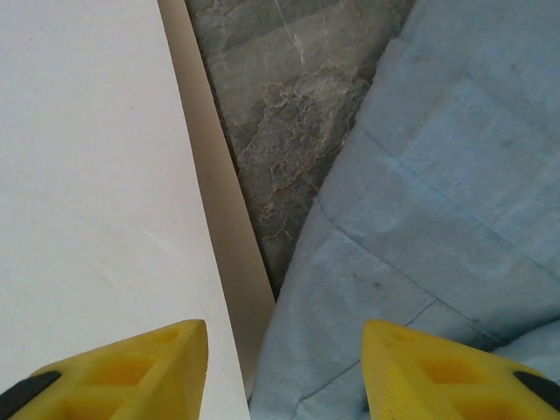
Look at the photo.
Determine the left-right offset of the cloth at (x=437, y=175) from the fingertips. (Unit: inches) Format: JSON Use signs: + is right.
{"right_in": 1.9}
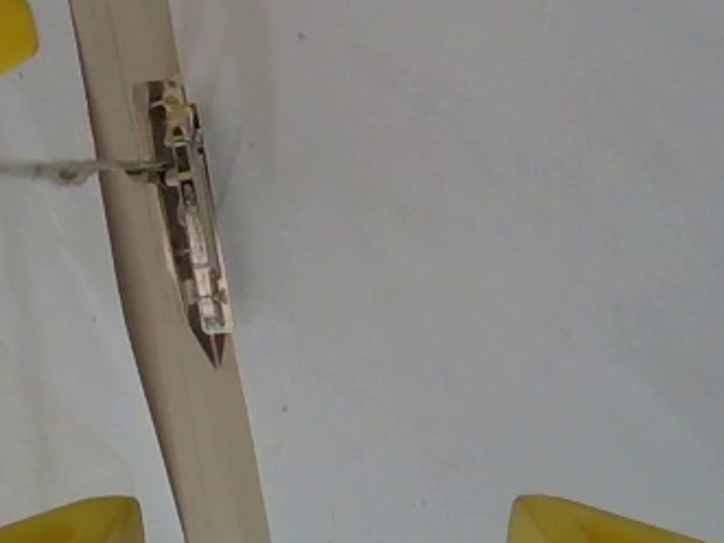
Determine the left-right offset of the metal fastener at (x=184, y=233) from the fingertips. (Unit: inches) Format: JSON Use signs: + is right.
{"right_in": -1.8}
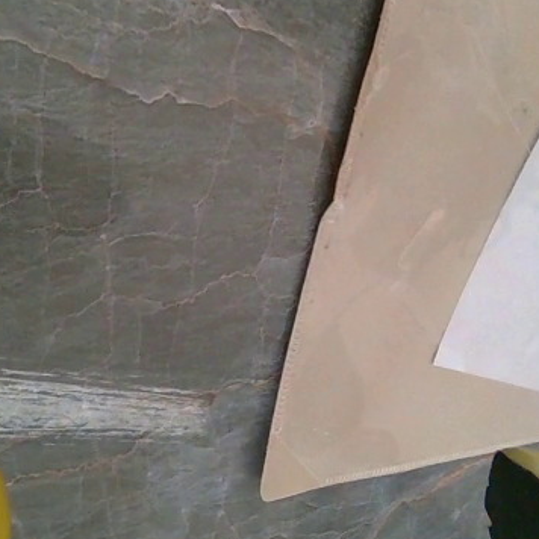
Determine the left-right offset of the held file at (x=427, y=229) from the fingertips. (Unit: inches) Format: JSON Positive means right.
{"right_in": 2.3}
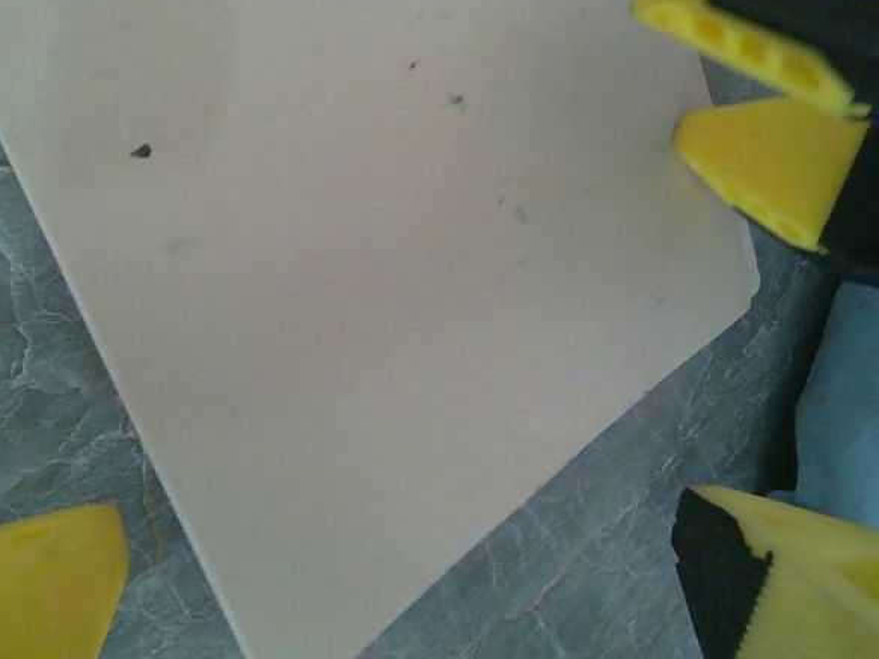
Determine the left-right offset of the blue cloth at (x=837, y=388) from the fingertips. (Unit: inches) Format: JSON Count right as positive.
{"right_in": 7.0}
